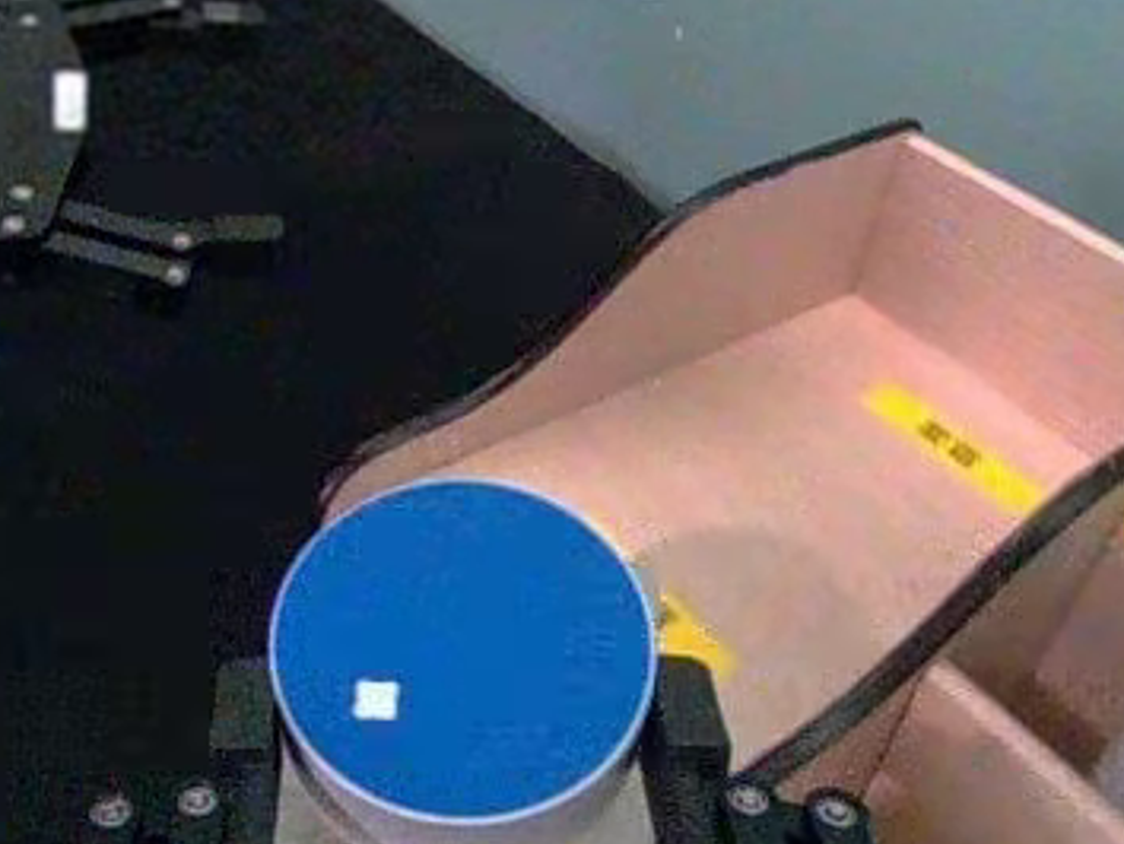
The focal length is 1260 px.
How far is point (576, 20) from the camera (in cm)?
58.7
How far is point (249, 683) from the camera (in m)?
0.151
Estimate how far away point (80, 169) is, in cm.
33.3
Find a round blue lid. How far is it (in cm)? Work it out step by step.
Location: (458, 629)
Opposite edges: (271, 652), (652, 652)
Apparent size = 652 − 271 = 381 px
True size ≈ 4.5 cm
Distance from the camera = focal length × true size ÷ apparent size = 1260 × 4.5 ÷ 381 = 14.9 cm
